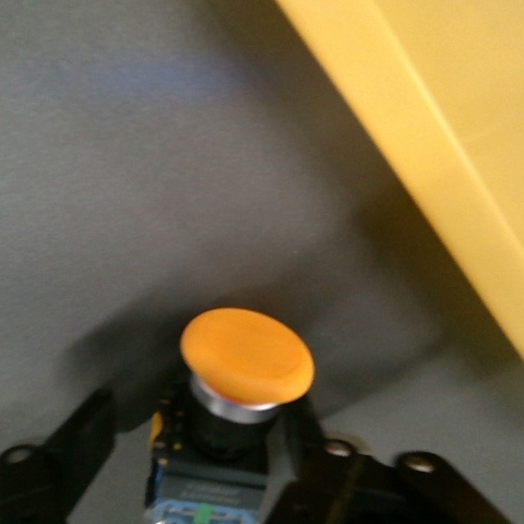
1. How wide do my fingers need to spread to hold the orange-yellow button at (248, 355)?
3.6cm
